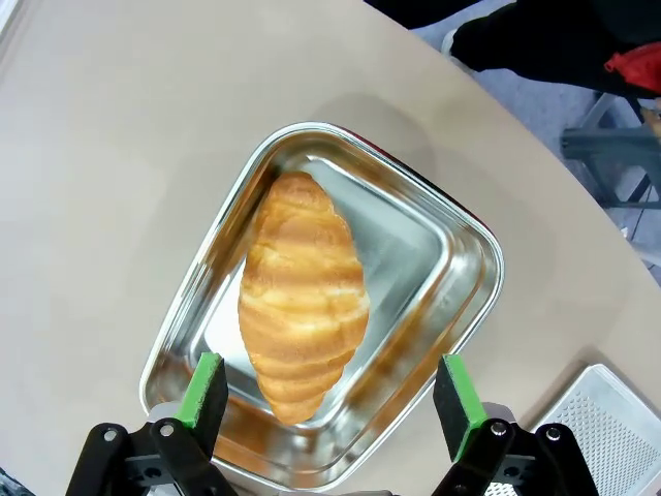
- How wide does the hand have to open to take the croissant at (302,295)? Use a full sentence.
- The croissant at (302,295) is roughly 6.5 centimetres across.
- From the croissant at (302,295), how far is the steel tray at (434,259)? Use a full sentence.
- The straight-line distance between the croissant at (302,295) and the steel tray at (434,259) is 8.4 centimetres.
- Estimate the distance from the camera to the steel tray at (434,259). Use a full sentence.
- In camera coordinates, the steel tray at (434,259) has a depth of 21.1 centimetres.
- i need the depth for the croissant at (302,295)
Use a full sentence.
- Relative to the camera, the croissant at (302,295) sits at a depth of 17.3 centimetres.
